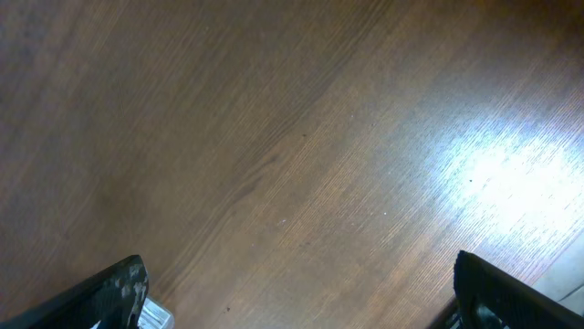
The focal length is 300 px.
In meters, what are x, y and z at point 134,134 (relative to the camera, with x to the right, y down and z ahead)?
(-0.213, -0.039, 0.405)

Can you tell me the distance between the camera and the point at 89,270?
428 millimetres

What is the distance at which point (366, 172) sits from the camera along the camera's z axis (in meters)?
0.394

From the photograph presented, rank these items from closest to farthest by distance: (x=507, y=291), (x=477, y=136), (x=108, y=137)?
1. (x=507, y=291)
2. (x=477, y=136)
3. (x=108, y=137)

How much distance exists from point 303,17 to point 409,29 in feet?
0.443

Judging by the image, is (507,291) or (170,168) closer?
(507,291)

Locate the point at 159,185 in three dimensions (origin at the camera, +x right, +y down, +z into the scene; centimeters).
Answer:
(-18.1, 3.0, 41.0)

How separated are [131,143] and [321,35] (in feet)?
0.966

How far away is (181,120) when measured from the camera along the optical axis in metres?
0.400

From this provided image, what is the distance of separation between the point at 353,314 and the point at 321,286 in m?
0.061

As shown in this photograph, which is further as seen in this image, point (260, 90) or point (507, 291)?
point (260, 90)

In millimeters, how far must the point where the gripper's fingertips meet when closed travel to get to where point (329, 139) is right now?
309

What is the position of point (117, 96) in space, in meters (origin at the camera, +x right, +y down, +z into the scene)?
(-0.235, -0.091, 0.401)

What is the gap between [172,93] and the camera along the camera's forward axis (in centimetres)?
39.7

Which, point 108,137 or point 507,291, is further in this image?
point 108,137

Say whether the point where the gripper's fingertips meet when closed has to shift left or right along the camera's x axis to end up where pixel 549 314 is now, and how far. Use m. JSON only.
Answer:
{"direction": "right", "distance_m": 0.053}

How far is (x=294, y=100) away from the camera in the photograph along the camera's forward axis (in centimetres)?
38.9

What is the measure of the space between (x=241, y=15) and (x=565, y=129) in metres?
0.440

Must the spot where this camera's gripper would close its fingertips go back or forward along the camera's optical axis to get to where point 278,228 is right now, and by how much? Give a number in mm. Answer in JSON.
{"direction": "forward", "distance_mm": 313}

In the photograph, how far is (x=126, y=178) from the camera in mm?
412

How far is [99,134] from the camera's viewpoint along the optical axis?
408mm

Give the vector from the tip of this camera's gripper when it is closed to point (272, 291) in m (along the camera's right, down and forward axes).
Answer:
(-0.024, 0.145, 0.322)

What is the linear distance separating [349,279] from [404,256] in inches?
3.23

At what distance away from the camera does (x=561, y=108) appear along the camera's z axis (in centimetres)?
37.1

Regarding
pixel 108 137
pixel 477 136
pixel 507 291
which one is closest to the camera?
pixel 507 291

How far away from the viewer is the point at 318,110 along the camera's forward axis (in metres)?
0.389

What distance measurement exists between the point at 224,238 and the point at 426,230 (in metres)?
0.275
